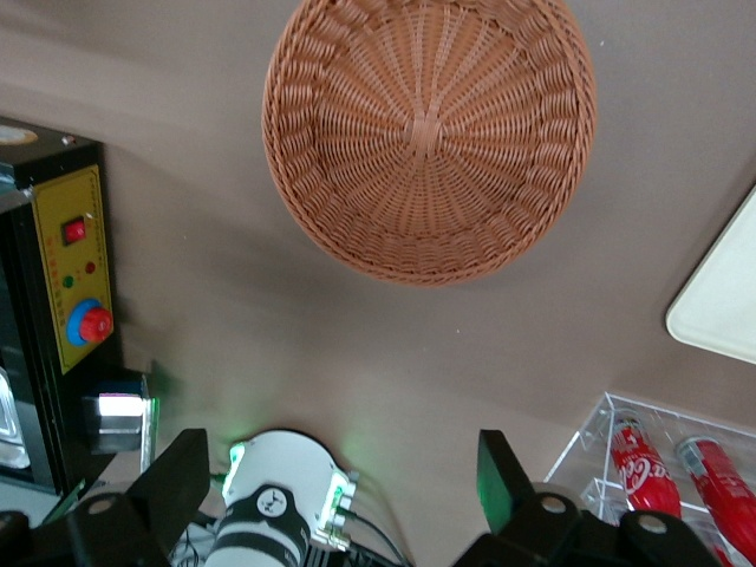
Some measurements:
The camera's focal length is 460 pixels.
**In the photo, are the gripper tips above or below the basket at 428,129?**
Below

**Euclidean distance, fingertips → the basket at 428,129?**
Approx. 14.0 in

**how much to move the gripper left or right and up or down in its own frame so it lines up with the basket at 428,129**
Right: 2.4 in / up: 6.3 in

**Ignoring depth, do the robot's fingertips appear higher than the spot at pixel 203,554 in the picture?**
Yes

